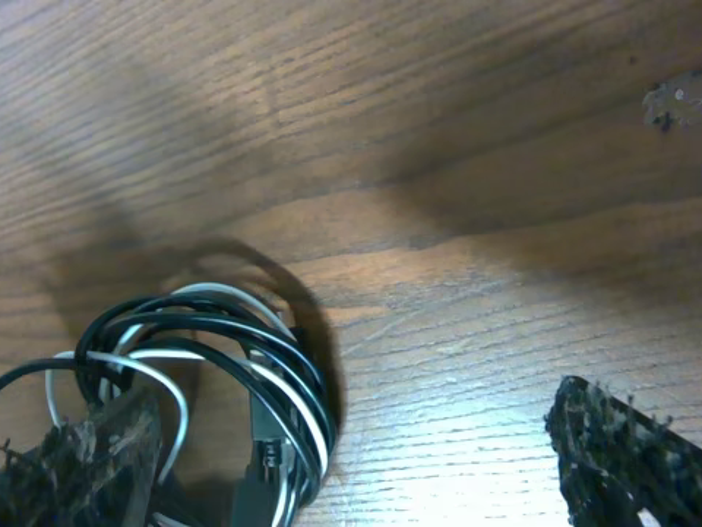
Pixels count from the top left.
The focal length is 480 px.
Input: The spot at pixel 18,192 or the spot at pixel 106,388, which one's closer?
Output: The spot at pixel 106,388
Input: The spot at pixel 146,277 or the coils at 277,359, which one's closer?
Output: The coils at 277,359
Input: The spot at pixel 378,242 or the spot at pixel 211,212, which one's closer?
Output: The spot at pixel 378,242
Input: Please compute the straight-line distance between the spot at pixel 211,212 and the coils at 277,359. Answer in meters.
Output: 0.077 m
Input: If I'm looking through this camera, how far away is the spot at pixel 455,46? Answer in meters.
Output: 0.170 m
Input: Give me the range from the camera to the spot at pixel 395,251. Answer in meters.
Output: 0.178 m
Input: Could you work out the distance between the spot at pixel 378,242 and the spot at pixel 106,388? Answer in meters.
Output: 0.131 m
